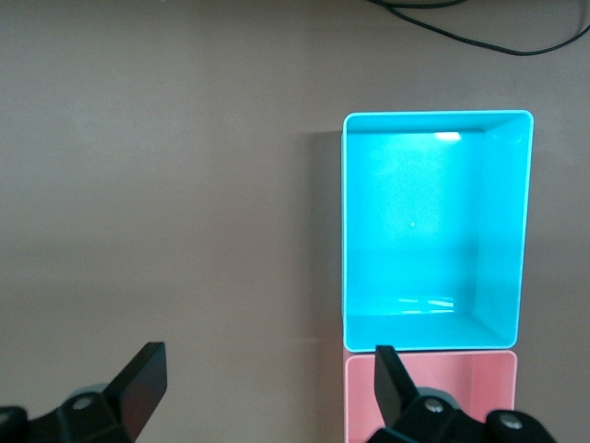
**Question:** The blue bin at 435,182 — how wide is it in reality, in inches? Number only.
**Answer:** 9.7

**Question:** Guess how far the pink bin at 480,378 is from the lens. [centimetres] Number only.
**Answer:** 57.0

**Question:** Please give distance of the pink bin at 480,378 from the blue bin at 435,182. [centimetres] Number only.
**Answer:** 32.5

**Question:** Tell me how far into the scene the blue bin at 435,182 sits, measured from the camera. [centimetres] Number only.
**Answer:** 55.4

